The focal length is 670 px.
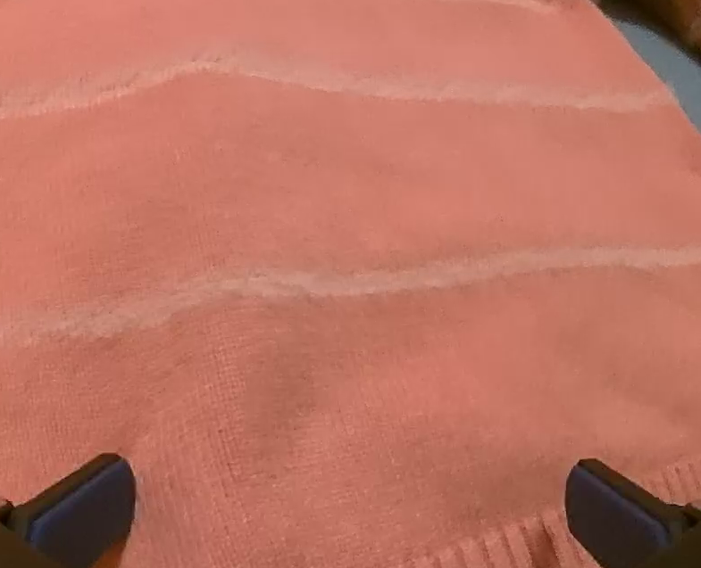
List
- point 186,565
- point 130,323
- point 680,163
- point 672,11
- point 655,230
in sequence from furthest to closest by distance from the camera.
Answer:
point 672,11 > point 680,163 > point 655,230 > point 130,323 > point 186,565

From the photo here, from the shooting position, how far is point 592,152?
0.895 feet

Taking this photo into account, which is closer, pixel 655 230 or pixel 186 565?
pixel 186 565

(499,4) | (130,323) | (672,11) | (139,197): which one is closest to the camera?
(130,323)

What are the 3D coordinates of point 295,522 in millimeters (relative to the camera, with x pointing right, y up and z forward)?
(-13, -54, 144)

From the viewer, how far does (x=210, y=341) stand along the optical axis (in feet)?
0.535

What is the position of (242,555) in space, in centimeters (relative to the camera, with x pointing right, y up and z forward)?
(-2.3, -5.9, 13.5)

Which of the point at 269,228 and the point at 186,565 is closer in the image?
the point at 186,565

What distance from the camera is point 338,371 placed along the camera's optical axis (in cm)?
17.1

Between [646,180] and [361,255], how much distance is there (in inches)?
6.15

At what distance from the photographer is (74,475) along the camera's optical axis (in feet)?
0.376

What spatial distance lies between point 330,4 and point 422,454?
0.205m

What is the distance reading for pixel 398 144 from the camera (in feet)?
0.759

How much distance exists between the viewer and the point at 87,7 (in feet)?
0.766

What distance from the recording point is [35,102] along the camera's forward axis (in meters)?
0.196

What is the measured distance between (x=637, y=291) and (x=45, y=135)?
0.686ft

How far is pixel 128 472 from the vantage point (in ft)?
0.427

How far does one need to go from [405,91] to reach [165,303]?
139 mm

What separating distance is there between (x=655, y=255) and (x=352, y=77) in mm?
138

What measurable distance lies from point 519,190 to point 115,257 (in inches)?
5.71

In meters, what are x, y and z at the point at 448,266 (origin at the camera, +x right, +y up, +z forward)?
(0.030, 0.006, 0.204)

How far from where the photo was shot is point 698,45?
0.407 metres

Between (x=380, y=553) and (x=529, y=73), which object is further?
(x=529, y=73)
